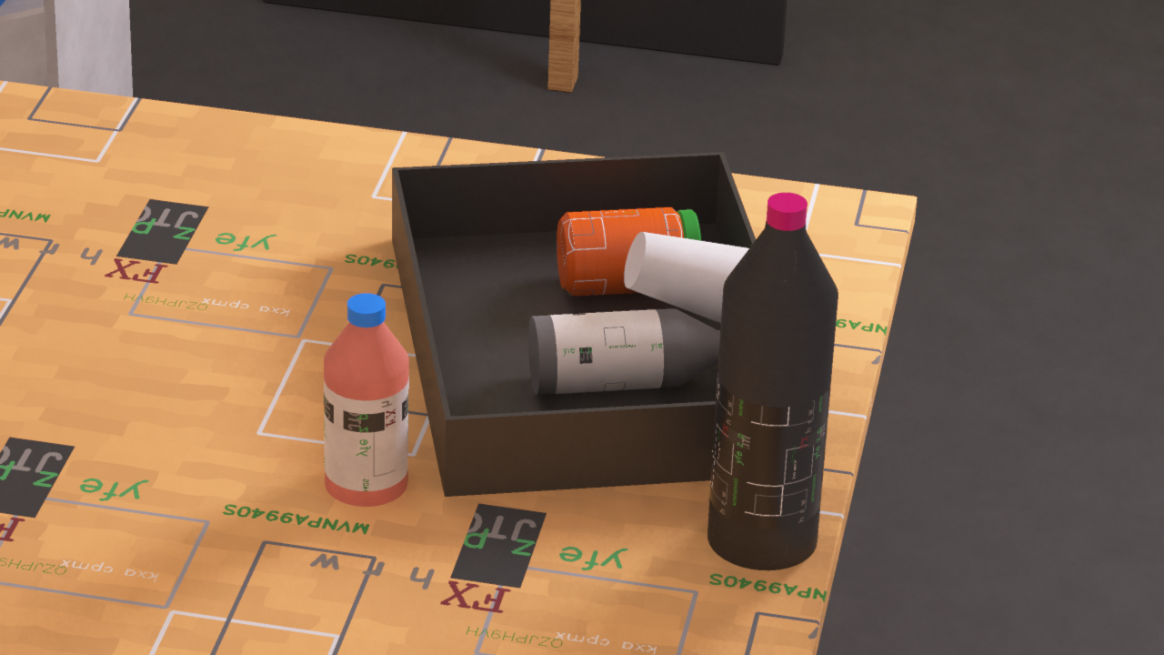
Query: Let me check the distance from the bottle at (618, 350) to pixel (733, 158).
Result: They're about 1.74 metres apart.
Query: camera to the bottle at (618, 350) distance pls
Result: About 2.96 metres.
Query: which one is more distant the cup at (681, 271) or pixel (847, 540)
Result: Pixel (847, 540) lies farther out.
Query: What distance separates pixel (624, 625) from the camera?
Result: Approximately 2.74 metres.
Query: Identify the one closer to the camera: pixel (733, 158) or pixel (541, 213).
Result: Pixel (541, 213) is closest.
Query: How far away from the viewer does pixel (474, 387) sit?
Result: It's roughly 3.00 metres from the lens.
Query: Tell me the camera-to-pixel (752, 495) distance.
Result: 2.76 metres.
